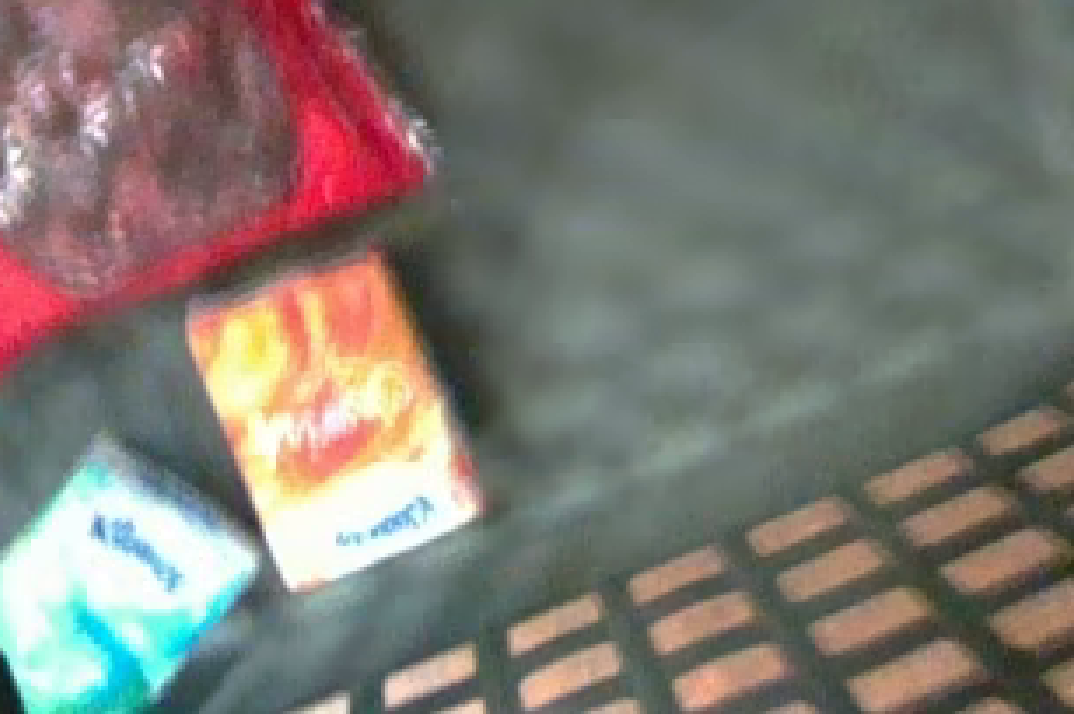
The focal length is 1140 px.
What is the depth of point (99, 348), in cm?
30.3
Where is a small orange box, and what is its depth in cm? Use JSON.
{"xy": [323, 386], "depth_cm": 29.1}
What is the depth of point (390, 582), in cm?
32.5
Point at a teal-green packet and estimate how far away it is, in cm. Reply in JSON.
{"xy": [96, 600], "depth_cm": 28.6}
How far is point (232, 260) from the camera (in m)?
0.301
